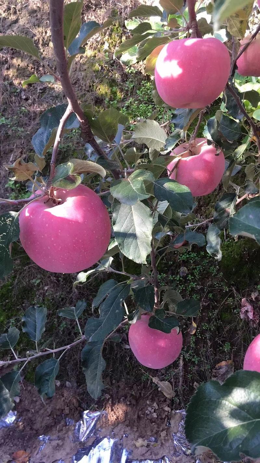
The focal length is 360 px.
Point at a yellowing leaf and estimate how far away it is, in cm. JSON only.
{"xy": [87, 167], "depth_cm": 36.1}
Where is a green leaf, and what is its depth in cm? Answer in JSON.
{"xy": [133, 230], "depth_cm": 35.8}
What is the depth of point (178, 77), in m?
0.376
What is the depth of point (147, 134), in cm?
47.0
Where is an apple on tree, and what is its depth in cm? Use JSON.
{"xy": [66, 230], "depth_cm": 34.1}
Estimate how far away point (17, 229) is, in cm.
34.9
